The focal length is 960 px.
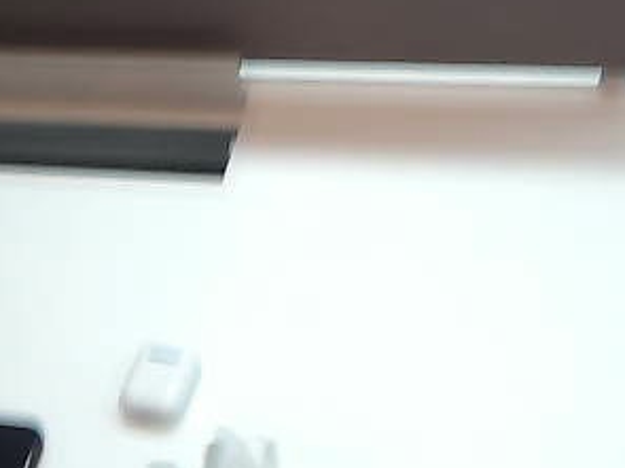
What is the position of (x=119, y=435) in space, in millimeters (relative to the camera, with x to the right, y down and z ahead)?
(-124, 128, 631)

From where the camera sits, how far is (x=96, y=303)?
70.8 cm

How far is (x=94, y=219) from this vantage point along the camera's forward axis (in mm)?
771

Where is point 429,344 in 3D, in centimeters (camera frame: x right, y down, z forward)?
(7.8, 7.3, 66.3)

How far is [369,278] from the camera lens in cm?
70.5

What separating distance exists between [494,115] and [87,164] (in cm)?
35.1

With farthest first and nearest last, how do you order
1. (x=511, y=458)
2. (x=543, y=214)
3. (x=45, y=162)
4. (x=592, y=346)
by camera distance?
(x=45, y=162), (x=543, y=214), (x=592, y=346), (x=511, y=458)

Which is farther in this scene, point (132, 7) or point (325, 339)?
point (132, 7)

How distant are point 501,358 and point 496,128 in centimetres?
23.6

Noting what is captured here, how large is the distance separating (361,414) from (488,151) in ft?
0.88

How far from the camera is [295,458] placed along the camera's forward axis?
61.0 centimetres

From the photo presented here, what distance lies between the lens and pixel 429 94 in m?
0.85

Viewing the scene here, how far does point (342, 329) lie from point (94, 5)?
375 millimetres

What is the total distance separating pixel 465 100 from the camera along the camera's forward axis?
2.752 ft

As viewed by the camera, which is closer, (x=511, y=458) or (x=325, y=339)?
(x=511, y=458)

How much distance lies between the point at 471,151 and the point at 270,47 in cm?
20.0

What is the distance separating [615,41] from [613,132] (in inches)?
2.94

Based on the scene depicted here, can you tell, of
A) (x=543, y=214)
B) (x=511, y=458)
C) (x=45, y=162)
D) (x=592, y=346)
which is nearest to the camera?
(x=511, y=458)

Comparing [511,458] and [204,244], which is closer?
[511,458]

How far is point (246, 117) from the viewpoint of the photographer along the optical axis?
84.5 cm

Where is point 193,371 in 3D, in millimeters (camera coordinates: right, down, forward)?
(-79, 91, 648)

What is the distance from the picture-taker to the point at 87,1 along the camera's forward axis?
828mm

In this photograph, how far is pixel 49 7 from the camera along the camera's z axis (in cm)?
84.0
